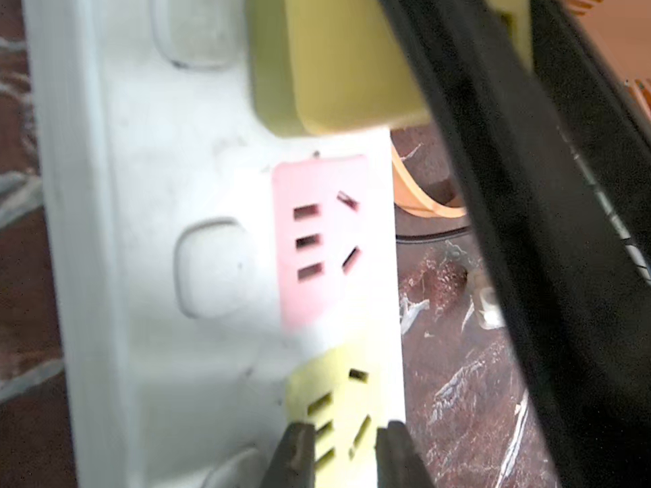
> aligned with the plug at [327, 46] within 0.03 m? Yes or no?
no
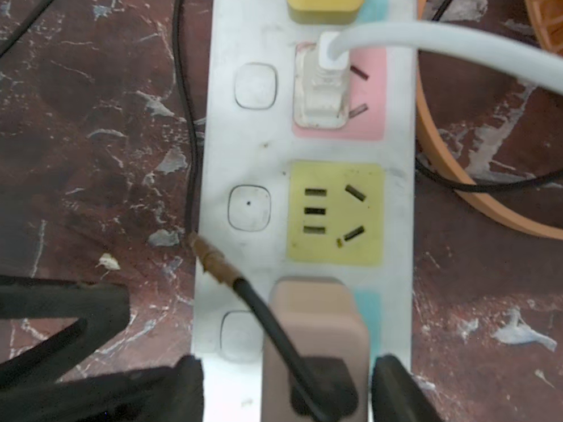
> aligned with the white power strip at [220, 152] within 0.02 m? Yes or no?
no
